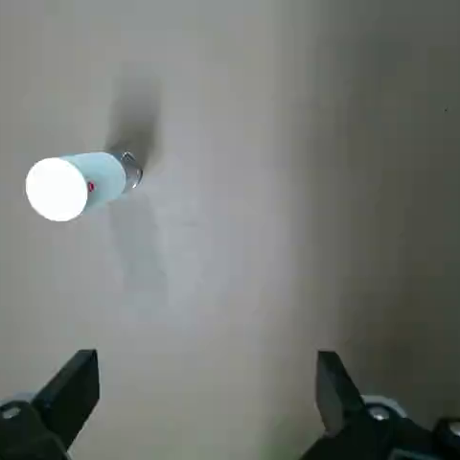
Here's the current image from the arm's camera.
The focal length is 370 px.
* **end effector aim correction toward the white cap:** Left by 15.4 cm and up by 7.2 cm.
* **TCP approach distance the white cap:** 19.4 cm.
